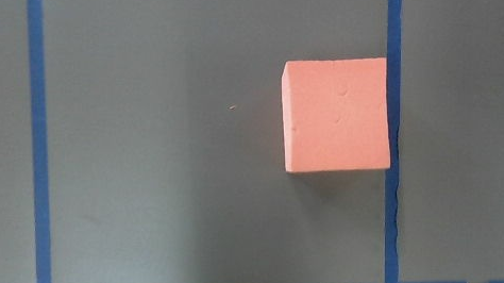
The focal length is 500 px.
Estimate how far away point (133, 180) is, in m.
0.343
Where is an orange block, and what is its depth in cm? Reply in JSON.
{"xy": [332, 98], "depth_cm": 28.6}
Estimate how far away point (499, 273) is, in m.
0.361
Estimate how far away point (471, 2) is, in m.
0.349
